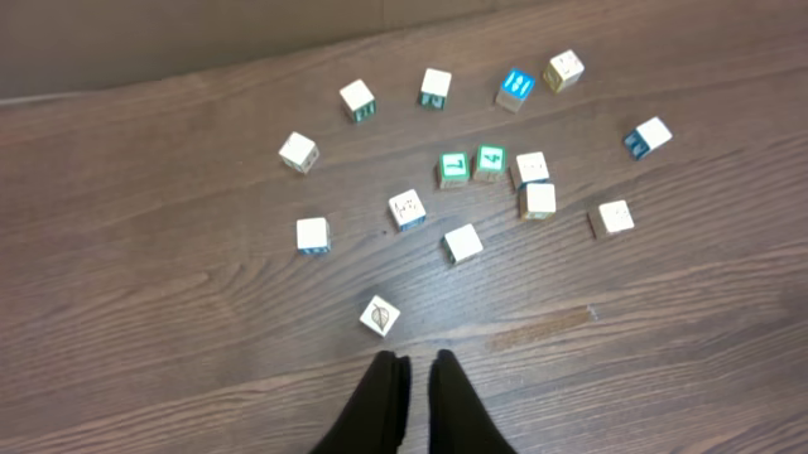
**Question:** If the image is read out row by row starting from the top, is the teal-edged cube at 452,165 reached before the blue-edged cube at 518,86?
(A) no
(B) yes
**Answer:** (A)

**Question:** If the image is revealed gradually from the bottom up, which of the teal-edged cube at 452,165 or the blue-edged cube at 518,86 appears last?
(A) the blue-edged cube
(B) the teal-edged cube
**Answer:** (A)

